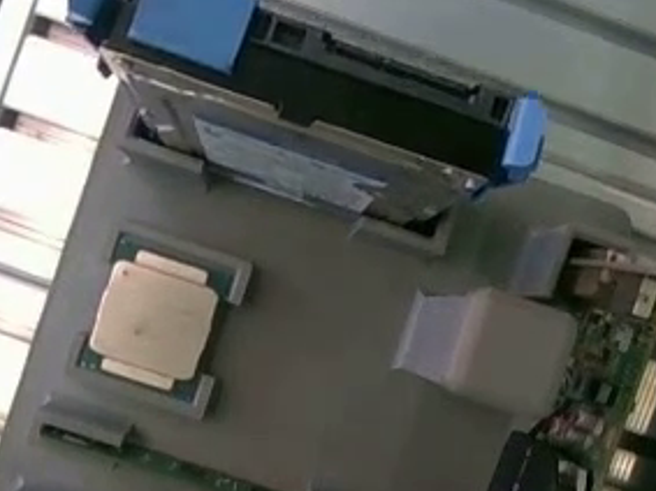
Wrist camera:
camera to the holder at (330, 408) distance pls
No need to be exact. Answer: 14 inches
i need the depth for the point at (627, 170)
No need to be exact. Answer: 15 inches
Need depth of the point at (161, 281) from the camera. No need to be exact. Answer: 14 inches
